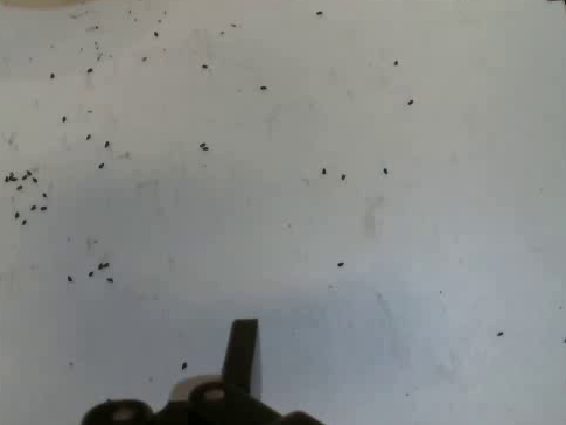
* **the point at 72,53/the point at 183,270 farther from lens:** the point at 72,53
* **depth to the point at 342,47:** 0.357 m
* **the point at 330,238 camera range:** 0.321 m
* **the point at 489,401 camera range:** 0.289 m
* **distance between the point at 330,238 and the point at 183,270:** 0.069 m
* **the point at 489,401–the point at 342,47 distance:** 0.183 m
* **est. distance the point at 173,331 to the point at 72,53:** 0.162 m
